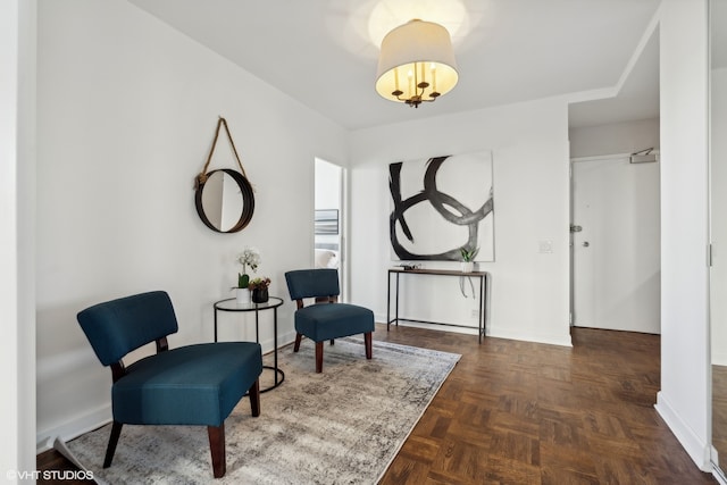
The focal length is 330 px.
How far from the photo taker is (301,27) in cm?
230

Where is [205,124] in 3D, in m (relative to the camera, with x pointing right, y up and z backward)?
(-1.25, 0.93, -2.57)

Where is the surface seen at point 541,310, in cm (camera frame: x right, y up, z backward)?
(190, -73, -347)

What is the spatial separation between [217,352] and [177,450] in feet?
1.64

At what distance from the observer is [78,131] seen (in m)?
1.84

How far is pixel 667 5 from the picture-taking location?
1.94m

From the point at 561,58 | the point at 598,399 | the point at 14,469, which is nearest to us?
the point at 14,469

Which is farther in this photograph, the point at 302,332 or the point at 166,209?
the point at 302,332

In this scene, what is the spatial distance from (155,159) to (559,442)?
9.86 ft

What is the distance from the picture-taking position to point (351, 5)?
205cm

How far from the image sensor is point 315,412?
6.69ft

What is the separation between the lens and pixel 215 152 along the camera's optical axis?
2.64 m

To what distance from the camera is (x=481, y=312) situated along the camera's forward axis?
11.5 feet

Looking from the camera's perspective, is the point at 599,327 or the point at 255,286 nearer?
the point at 255,286

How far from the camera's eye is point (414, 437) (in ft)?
5.89

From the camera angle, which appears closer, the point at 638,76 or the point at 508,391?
the point at 508,391

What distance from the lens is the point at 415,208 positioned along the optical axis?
4043 millimetres

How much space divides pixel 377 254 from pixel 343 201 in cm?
87

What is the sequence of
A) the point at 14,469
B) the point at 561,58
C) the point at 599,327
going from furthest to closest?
the point at 599,327, the point at 561,58, the point at 14,469

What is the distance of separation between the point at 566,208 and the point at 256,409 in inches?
132

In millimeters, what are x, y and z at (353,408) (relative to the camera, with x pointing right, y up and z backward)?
(-62, -1068, -2096)

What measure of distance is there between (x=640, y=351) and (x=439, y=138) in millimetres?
3051

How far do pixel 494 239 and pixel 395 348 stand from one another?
1.65m
